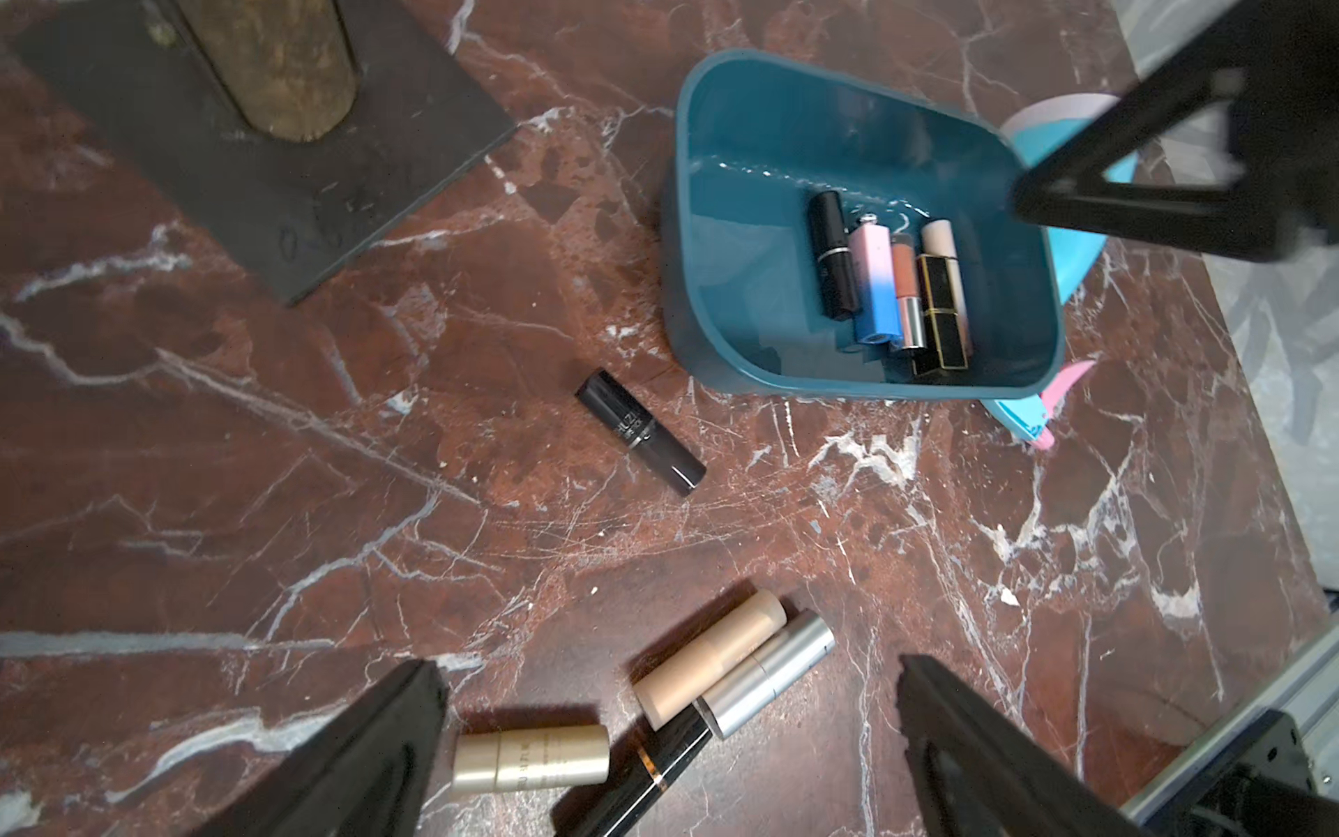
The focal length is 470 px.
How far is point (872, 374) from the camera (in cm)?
30.5
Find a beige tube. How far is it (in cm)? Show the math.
Pixel: (685, 675)
Endpoints: (644, 709), (777, 600)
Size in pixels = √((777 - 644)² + (709 - 600)²) = 172 px
Physical size ≈ 8.2 cm
Distance = focal length · physical size / size in pixels = 470 · 8.2 / 172 = 22.4 cm
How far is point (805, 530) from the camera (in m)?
0.28
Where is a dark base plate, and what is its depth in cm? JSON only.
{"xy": [295, 204], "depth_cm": 21.4}
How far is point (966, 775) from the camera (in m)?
0.07
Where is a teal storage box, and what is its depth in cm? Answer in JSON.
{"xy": [783, 129], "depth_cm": 27.9}
